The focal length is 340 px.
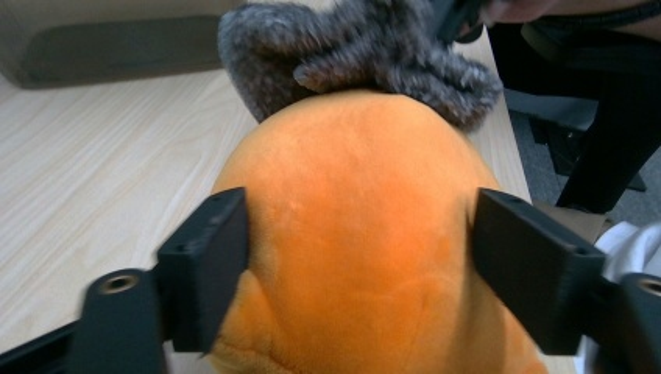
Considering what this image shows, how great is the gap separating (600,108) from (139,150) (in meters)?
0.478

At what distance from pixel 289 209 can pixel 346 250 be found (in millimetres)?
19

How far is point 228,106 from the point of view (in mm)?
277

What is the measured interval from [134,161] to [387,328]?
0.217m

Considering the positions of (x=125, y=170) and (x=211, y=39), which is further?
(x=211, y=39)

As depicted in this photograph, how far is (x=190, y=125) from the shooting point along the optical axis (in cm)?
25.8

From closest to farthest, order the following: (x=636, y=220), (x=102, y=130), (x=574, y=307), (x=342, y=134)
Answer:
(x=574, y=307) → (x=342, y=134) → (x=102, y=130) → (x=636, y=220)

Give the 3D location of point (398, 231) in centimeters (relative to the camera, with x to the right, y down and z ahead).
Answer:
(1.7, 1.1, 8.3)

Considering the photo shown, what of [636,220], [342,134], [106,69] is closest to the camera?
[342,134]

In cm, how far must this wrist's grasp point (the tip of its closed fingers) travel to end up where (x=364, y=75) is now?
5.2

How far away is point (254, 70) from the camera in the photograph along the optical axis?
138 millimetres

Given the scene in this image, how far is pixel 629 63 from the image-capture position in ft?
0.952

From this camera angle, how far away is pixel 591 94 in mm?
1122

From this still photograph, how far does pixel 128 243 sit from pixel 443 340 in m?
0.177

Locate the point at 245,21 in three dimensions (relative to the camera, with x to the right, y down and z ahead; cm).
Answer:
(-3.2, -6.3, 12.9)

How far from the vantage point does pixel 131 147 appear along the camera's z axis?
238 millimetres

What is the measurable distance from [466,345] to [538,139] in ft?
4.761

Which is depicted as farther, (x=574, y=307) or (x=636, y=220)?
(x=636, y=220)

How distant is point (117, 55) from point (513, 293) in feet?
1.124

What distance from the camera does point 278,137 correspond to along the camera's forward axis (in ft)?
0.320

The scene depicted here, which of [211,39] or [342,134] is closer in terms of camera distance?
[342,134]

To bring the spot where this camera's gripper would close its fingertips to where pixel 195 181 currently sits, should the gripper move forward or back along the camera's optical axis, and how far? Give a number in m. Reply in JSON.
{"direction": "forward", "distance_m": 0.109}

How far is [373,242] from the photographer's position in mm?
83

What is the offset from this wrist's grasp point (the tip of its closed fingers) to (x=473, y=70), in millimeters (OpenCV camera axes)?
(41, -48, 8)

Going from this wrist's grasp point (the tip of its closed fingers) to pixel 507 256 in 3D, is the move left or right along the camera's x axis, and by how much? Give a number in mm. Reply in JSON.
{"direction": "right", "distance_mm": 29}

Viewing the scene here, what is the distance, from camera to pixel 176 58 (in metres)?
0.304

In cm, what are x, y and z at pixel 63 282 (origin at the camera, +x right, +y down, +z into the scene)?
(-13.5, 4.9, 17.0)
